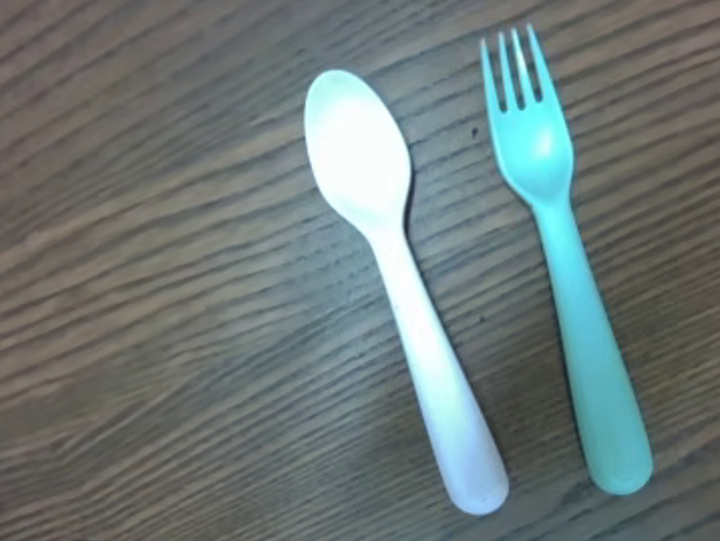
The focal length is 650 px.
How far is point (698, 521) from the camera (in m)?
0.231
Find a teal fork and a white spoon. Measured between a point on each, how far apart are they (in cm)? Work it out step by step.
Teal fork: at (529, 125), depth ~ 21.7 cm
White spoon: at (361, 159), depth ~ 21.9 cm
Offset across the image ~ 5.7 cm
Depth offset = 21.9 - 21.7 = 0.2 cm
Distance = sqrt(offset across the image**2 + depth offset**2) = sqrt(5.7**2 + 0.2**2) = 5.7 cm
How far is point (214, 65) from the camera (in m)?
0.229
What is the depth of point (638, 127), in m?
0.220
